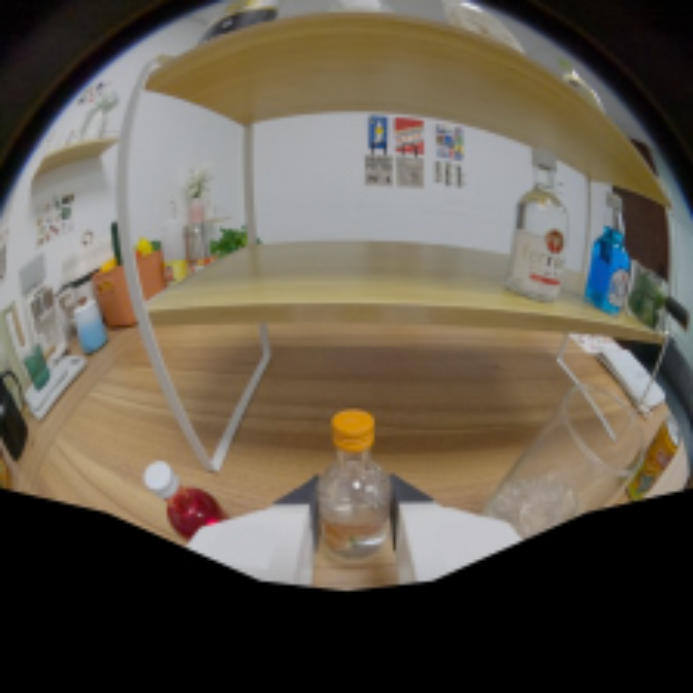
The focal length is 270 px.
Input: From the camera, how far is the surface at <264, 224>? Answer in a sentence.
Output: Relative to the camera, the surface at <264, 224> sits at a depth of 176.2 cm.
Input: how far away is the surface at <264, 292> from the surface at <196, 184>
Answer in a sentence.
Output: The straight-line distance between the surface at <196, 184> and the surface at <264, 292> is 134.3 cm.
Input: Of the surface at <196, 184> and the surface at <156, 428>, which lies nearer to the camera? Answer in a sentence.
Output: Of the surface at <196, 184> and the surface at <156, 428>, the shallower in depth is the surface at <156, 428>.
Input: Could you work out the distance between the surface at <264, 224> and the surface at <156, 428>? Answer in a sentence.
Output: Going straight from the surface at <264, 224> to the surface at <156, 428> covers 185.6 cm.
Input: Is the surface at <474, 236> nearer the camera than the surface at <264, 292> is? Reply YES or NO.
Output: NO.
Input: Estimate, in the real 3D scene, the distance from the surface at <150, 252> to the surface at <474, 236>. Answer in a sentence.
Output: Between the surface at <150, 252> and the surface at <474, 236>, the distance is 198.4 cm.
